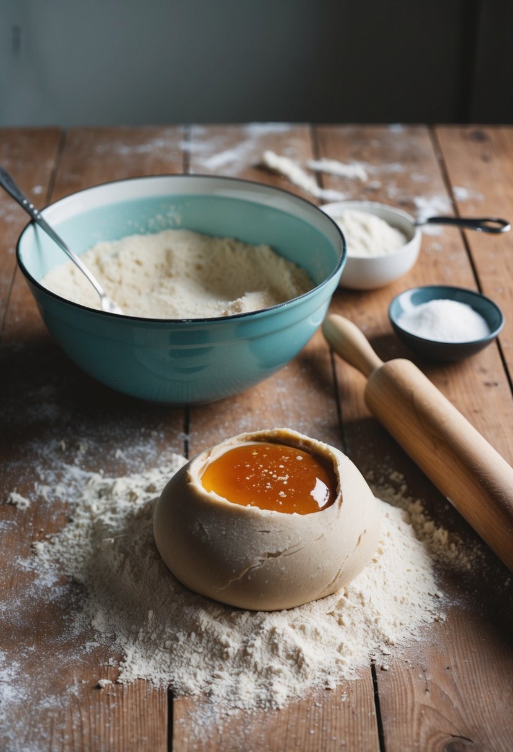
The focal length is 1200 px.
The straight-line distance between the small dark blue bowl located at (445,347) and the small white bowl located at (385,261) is 12.3cm.
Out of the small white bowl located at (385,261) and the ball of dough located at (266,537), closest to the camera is the ball of dough.
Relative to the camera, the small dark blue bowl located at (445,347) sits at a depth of 98.3cm.
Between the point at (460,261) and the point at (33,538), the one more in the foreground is the point at (33,538).
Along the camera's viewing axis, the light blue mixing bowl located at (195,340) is 86.8cm out.
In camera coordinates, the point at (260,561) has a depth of 75.5cm.
